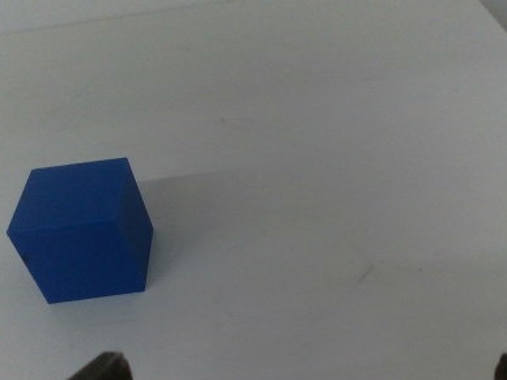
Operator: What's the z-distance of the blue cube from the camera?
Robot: 10.9 in
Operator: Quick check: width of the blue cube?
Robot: 3.0 in
